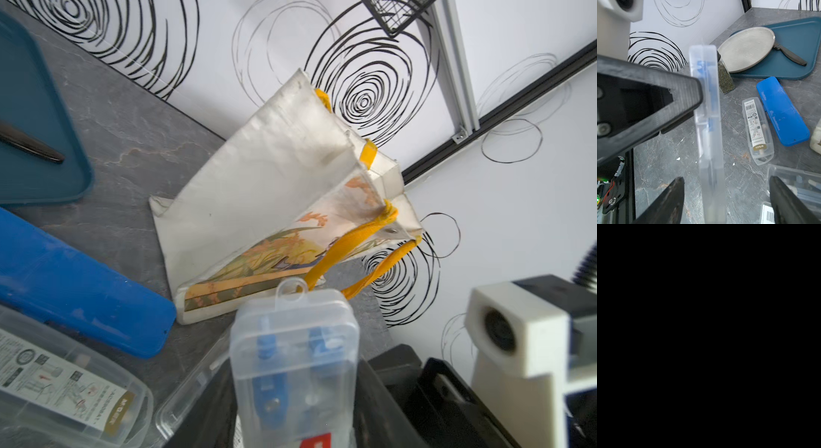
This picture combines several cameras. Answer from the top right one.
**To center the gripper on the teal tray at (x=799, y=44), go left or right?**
right

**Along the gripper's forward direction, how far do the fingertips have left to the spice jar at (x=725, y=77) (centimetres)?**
26.4

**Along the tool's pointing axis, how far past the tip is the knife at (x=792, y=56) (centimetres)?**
28.6

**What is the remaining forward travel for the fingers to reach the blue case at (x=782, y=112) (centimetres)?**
16.0

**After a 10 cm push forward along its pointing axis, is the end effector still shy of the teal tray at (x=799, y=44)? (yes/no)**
yes

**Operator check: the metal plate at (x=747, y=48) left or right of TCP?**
right

